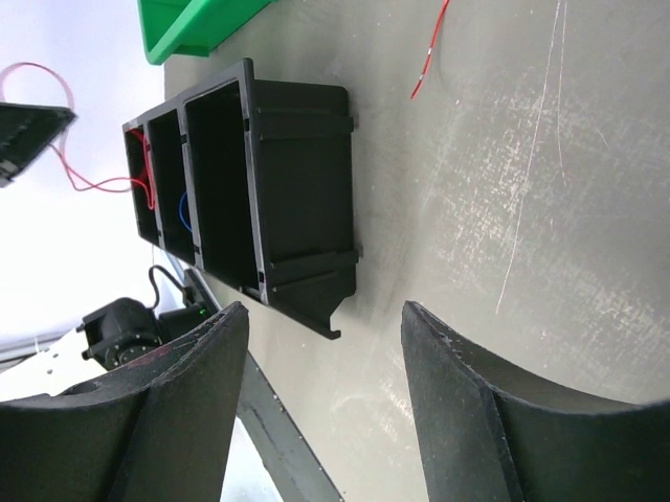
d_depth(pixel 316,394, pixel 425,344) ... 27.0cm
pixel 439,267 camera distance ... 23.7cm
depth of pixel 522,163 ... 18.7cm
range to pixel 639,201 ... 15.4cm
